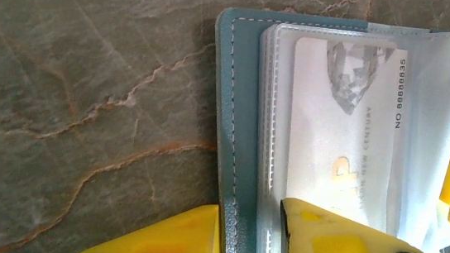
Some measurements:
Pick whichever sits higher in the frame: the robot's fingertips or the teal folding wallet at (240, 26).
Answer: the teal folding wallet at (240, 26)
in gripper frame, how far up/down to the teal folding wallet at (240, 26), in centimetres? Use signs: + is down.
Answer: -5.1
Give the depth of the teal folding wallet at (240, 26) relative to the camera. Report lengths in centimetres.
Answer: 8.8
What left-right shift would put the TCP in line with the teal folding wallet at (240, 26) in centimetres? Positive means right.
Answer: -0.4
